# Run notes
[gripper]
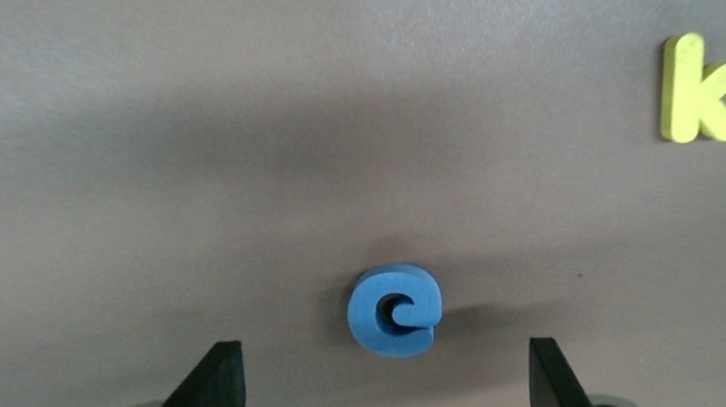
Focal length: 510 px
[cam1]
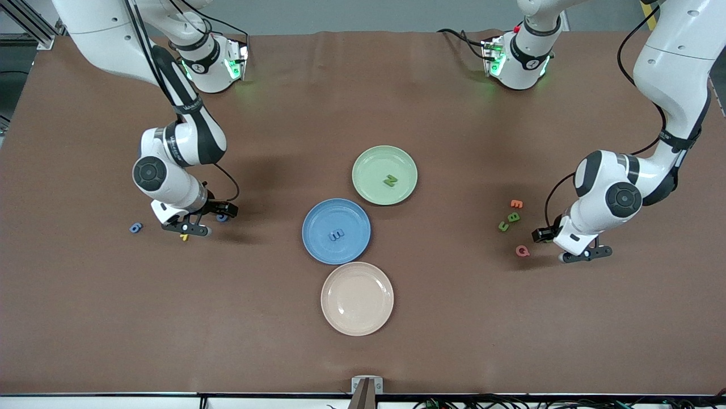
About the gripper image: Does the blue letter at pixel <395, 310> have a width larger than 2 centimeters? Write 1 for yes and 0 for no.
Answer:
1
